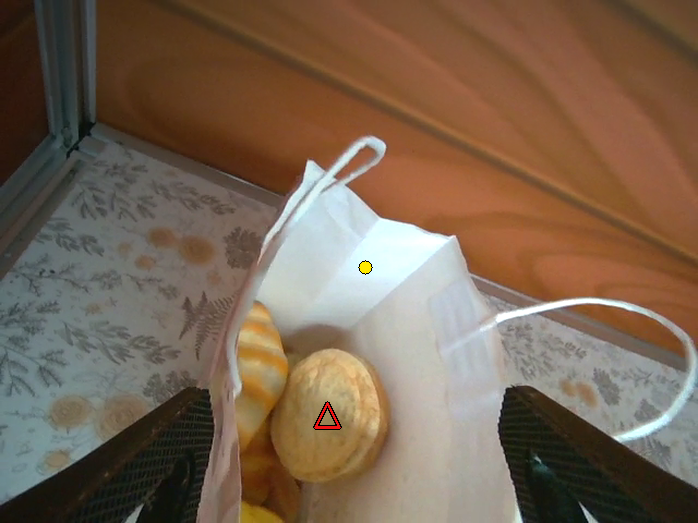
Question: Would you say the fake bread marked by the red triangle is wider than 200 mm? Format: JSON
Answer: {"value": false}

